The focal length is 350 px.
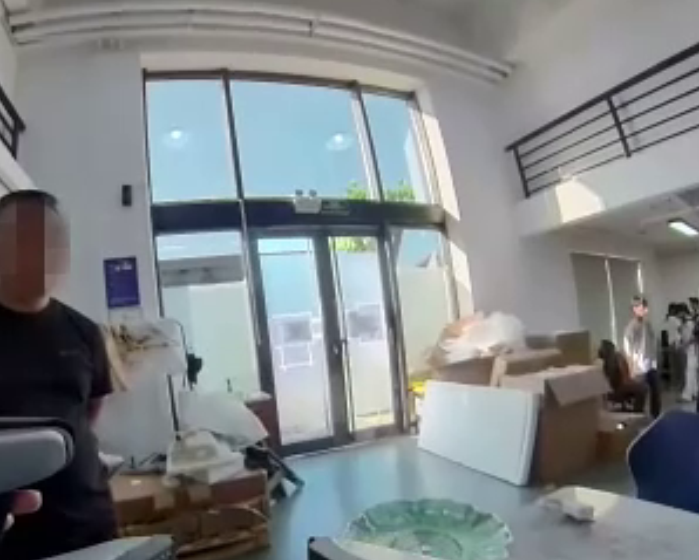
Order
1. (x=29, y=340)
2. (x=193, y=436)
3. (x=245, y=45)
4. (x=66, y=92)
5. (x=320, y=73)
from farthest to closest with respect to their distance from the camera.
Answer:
(x=320, y=73)
(x=245, y=45)
(x=66, y=92)
(x=193, y=436)
(x=29, y=340)

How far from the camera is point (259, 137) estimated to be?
3.62 meters

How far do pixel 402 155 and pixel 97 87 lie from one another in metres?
3.39

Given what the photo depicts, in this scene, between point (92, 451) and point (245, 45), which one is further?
point (245, 45)

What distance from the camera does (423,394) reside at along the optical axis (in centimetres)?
361.3

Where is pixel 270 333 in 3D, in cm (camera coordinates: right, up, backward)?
(-72.3, -49.3, -324.6)

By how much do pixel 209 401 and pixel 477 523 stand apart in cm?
219.0

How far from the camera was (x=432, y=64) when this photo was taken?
441.4 cm

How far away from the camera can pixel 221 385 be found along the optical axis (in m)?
2.92

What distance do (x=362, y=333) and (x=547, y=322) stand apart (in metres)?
2.58

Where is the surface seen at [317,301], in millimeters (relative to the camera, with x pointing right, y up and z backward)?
(-305, -203, -3536)

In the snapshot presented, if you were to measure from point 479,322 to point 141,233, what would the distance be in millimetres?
3171

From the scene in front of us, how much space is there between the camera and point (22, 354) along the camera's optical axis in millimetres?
537

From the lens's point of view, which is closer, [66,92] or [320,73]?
[66,92]

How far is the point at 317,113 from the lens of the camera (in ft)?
13.20

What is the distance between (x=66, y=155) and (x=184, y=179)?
1083 millimetres

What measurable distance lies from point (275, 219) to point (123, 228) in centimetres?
142.4

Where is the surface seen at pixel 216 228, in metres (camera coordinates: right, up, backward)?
(-1.195, 0.514, -3.180)

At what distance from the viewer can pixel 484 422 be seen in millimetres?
2680

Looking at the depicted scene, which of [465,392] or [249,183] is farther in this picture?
[249,183]

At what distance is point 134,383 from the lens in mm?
2216

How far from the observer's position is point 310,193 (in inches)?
146.97

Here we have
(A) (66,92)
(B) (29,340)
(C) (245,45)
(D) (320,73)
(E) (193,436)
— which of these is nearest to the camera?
(B) (29,340)
